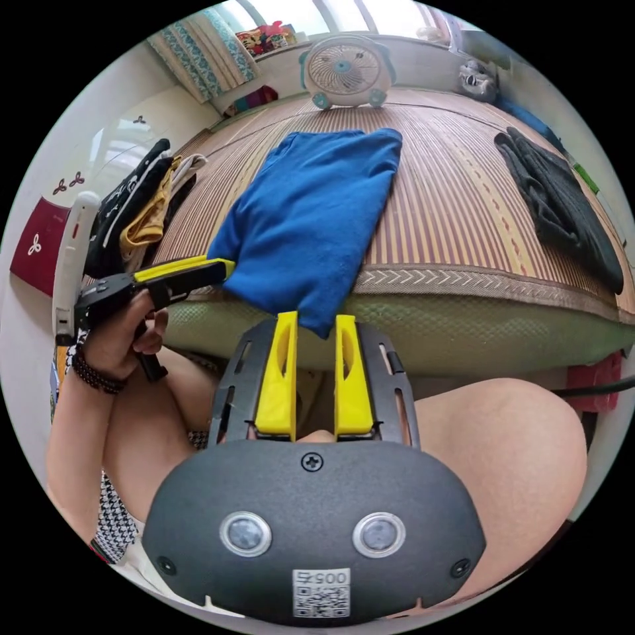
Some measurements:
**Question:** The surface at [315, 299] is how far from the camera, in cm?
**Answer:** 15.9cm

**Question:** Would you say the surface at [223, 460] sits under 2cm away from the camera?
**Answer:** no

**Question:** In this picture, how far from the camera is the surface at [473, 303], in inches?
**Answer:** 5.4in

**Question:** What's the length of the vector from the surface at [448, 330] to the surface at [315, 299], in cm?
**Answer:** 12.9cm

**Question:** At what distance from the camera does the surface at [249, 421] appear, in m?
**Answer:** 0.060m

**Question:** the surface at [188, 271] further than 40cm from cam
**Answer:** no

